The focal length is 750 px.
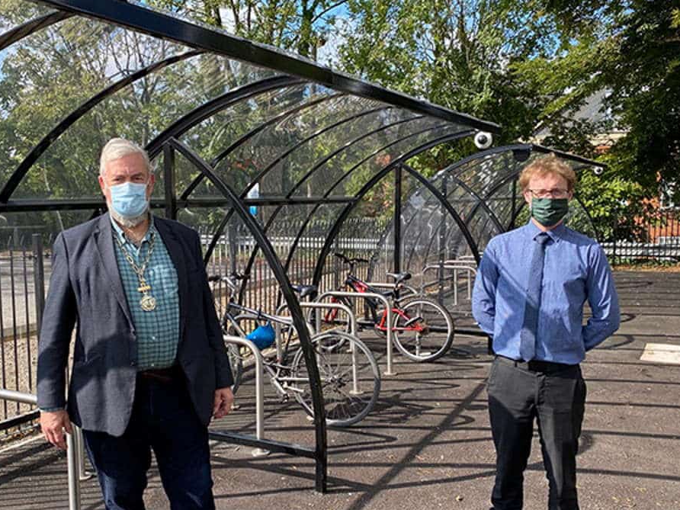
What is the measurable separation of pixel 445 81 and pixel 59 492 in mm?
18612

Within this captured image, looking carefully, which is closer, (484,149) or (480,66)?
(484,149)

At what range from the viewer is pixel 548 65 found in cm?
1955

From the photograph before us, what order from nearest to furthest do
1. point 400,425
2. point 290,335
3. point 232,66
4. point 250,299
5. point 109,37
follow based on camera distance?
point 109,37 < point 232,66 < point 400,425 < point 290,335 < point 250,299

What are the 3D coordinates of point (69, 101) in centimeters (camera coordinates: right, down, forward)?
(-173, -98, 476)

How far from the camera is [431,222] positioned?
1260cm

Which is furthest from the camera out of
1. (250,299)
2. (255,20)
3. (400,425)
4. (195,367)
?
(255,20)

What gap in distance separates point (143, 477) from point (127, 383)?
0.43 m

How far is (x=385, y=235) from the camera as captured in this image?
11431 mm

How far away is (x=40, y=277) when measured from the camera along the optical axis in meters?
5.37

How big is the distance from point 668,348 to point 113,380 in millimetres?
7667

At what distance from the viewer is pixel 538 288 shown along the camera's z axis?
3.15 metres

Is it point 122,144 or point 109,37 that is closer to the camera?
point 122,144

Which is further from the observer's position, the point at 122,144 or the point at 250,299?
the point at 250,299

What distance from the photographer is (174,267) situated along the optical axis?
2783 mm

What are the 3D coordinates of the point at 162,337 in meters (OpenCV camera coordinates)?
(-0.65, 0.30, 2.70)

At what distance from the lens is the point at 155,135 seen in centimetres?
561

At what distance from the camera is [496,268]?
334cm

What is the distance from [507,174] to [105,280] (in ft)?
37.5

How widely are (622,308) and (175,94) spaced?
9.14 metres

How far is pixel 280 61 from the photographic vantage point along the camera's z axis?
4.27m

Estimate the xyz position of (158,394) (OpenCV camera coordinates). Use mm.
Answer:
(-672, 516, 2719)

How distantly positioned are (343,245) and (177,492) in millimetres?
8990
